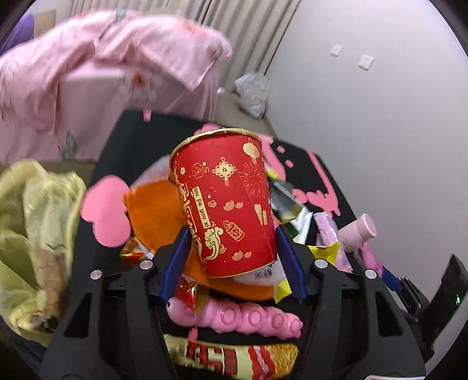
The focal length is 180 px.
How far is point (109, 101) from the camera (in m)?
0.297
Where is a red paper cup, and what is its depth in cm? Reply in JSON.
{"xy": [218, 168], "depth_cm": 10.1}
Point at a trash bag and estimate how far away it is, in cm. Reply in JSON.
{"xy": [251, 86], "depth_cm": 153.4}
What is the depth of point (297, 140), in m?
1.210
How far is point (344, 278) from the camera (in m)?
0.065
